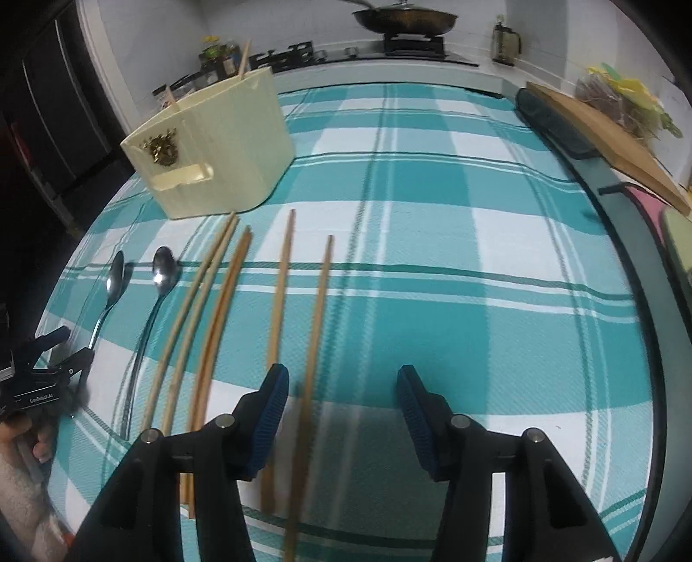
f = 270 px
| estimated depth of the surface at <280, 249> | 21.1 cm |
| range to the surface at <189, 157> | 18.9 cm |
| additional distance the surface at <422, 146> beyond the surface at <221, 173> | 6.5 cm |
| the surface at <551, 179> z-depth | 22.2 cm |
